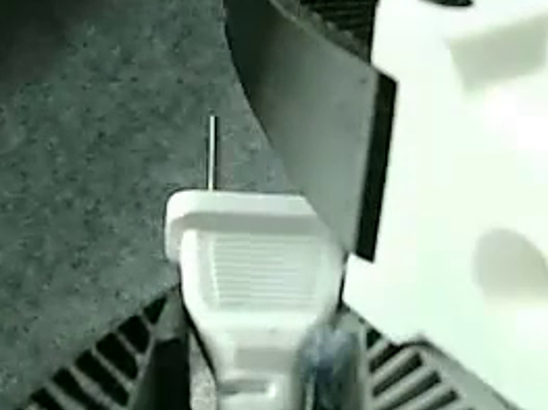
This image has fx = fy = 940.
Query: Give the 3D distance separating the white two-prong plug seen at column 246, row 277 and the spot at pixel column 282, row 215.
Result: 11 millimetres
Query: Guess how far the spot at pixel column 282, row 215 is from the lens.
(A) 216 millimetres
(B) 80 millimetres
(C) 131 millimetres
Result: (C)
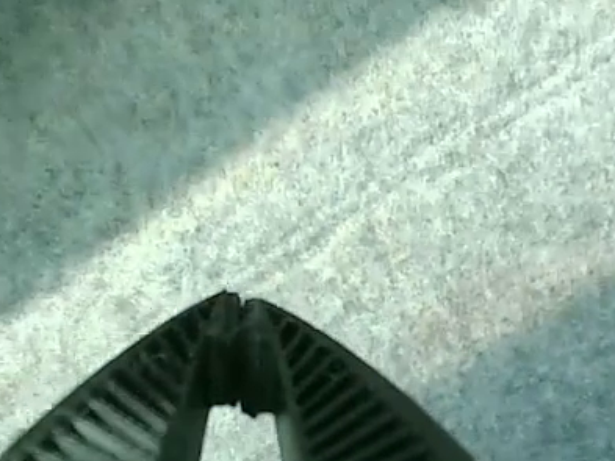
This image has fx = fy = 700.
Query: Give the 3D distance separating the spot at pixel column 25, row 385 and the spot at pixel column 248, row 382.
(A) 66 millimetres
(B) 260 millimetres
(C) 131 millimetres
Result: (C)
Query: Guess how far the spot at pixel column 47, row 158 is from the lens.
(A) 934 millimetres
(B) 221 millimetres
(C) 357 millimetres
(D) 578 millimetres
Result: (B)
